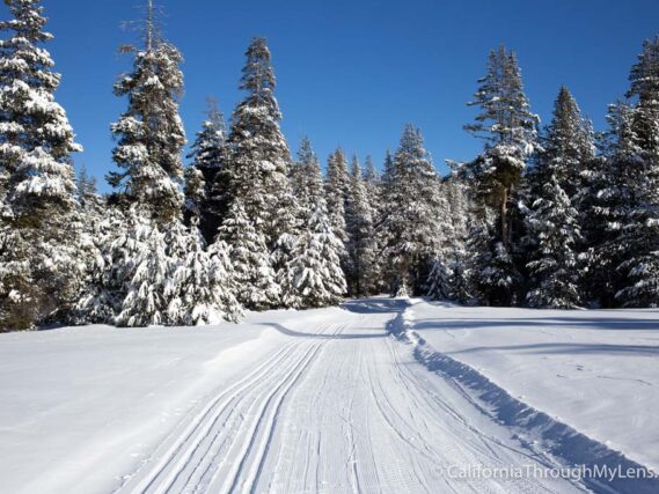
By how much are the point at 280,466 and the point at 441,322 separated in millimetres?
13555

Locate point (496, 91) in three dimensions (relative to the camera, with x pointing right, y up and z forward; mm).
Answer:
(10397, 9678, 26169)

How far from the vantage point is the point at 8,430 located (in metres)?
5.13

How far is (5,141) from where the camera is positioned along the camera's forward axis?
55.1 ft

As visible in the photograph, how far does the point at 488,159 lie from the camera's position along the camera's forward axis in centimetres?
2495

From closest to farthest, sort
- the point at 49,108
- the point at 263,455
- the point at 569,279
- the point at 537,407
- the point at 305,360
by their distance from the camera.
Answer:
1. the point at 263,455
2. the point at 537,407
3. the point at 305,360
4. the point at 49,108
5. the point at 569,279

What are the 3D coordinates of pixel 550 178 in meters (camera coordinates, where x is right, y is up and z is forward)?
(13.39, 4.14, 25.37)

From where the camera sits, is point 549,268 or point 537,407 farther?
point 549,268

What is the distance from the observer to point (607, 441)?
4.18m

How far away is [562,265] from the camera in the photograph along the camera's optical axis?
74.8 ft

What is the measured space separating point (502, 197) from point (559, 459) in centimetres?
2291

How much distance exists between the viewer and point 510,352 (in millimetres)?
9241

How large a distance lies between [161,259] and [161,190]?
3152mm

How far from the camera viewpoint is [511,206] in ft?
89.0

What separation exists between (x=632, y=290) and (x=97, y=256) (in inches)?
978

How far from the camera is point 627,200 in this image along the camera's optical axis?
2190 cm

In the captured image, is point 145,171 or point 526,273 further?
point 526,273

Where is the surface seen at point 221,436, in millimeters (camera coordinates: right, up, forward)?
(-1355, -2390, 5326)

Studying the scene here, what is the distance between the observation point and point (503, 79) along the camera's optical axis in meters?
26.0

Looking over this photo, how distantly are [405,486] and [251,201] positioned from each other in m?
25.5

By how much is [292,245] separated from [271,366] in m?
23.0

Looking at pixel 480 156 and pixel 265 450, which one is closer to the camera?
pixel 265 450

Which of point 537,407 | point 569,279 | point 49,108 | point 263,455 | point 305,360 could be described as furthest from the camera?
point 569,279
